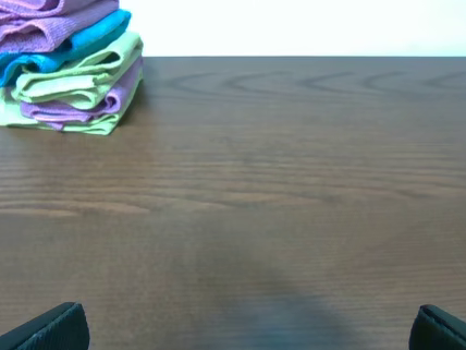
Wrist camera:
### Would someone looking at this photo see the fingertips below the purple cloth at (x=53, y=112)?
yes

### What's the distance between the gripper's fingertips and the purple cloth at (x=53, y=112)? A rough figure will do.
0.37 m

